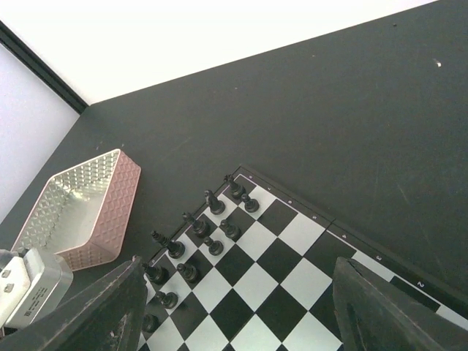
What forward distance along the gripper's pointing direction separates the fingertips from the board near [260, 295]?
4.2 in.
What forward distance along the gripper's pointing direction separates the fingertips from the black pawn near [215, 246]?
6.2 in.
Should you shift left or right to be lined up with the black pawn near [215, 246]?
Left.
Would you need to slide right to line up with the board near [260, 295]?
Yes.
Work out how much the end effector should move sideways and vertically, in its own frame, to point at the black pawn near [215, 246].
0.8 in to the left; 4.7 in down.
